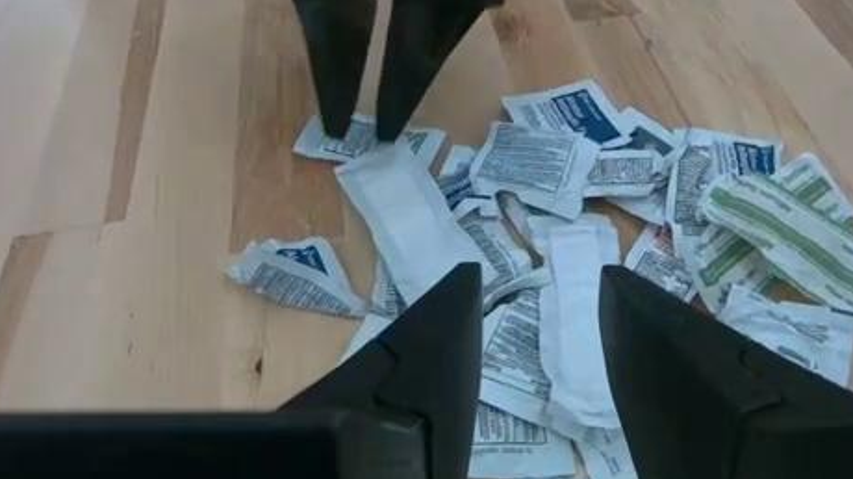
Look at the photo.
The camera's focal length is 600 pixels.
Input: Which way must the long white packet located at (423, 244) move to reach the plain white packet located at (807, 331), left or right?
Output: right
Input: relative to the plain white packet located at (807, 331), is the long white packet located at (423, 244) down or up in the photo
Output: up
